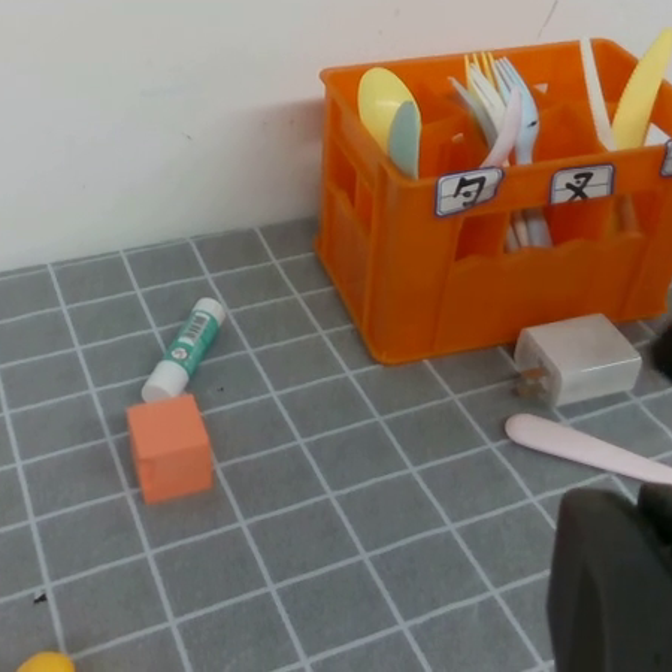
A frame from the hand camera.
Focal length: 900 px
Input: If the photo were rotated 90 degrees clockwise, which would be further left: the white charger block at <583, 359> or the yellow knife at <632, 118>?
Output: the white charger block
Input: Wedging a spacer between the yellow knife at <632, 118> and the small orange cube at <168, 432>, should it be placed just right or left of the yellow knife at <632, 118> in the image?
Output: left
Input: Suppose I rotate this shot 90° clockwise to make it portrait. Will the yellow knife at <632, 118> sit higher or lower in the frame than the small orange cube at <168, 432>?
Output: lower
